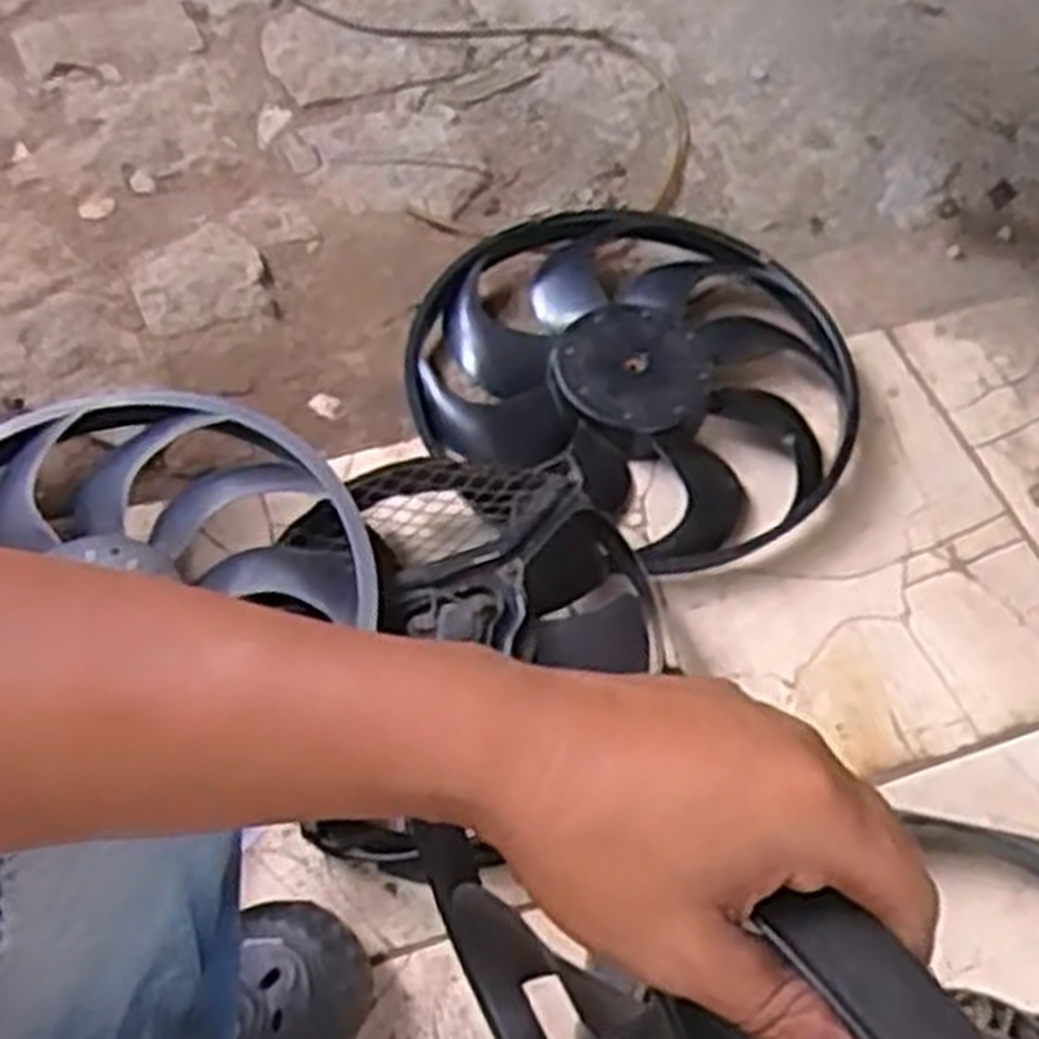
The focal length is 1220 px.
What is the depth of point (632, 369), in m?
1.041
